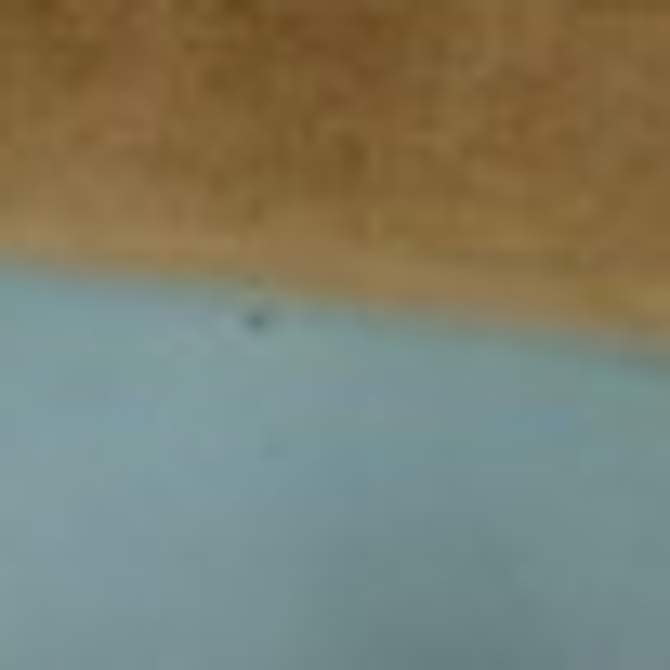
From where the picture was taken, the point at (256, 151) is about 31.6 centimetres away.
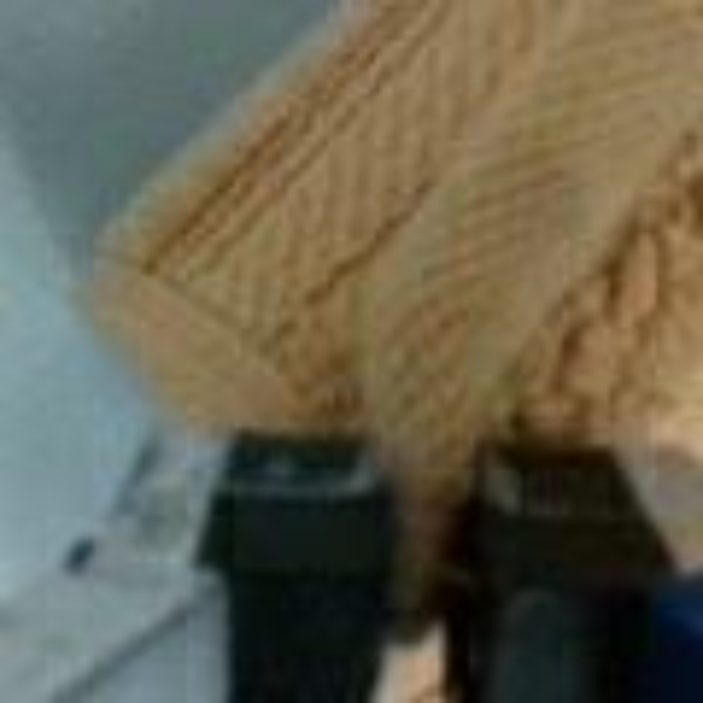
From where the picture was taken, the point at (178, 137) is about 13.9 centimetres away.
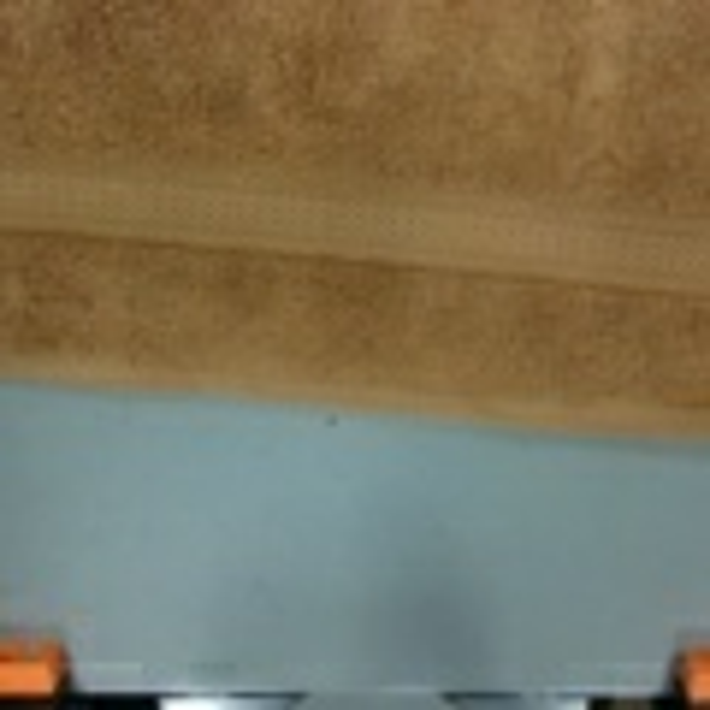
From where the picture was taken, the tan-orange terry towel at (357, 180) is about 30.0 centimetres away.
